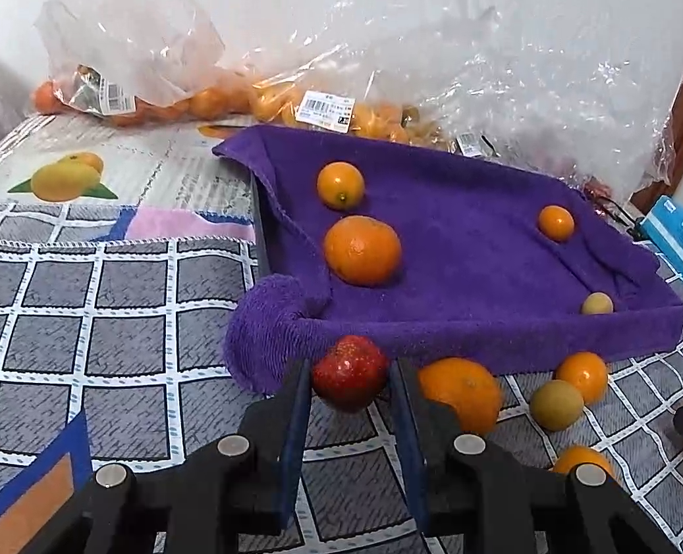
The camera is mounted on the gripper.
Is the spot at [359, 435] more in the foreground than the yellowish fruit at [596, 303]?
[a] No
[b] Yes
b
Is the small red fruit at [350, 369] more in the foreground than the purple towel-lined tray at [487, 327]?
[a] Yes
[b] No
a
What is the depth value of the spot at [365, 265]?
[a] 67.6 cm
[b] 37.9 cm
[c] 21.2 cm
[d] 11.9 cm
c
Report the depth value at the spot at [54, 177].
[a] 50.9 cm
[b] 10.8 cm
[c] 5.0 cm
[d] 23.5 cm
d
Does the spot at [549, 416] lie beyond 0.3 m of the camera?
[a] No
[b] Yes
a
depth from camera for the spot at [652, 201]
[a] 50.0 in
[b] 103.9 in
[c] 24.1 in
c
